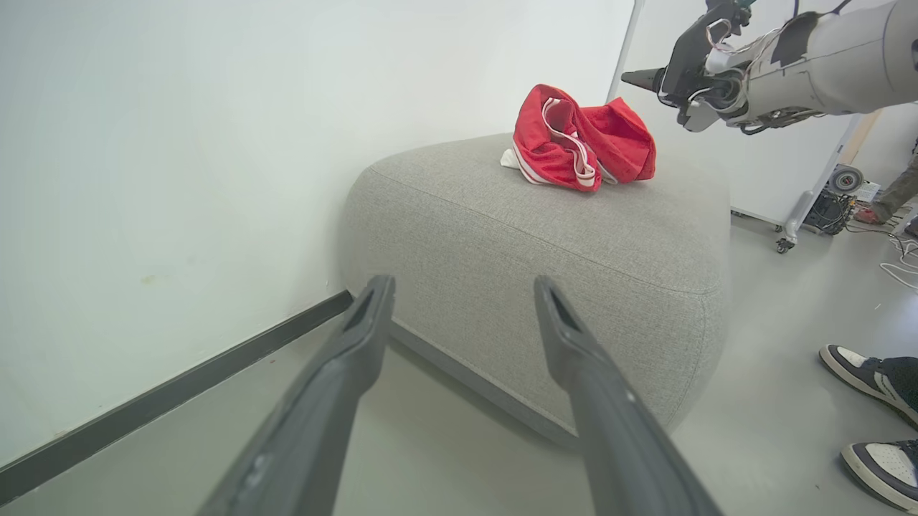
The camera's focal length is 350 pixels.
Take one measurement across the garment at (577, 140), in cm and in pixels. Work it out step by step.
Actual span ≈ 20.1 cm
Edges: (515, 129), (654, 155)
Apparent span = √((654 − 515)² + (155 − 129)²) = 141 px
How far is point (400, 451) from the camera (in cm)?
49.6
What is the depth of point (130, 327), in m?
0.405
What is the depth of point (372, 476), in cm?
45.9
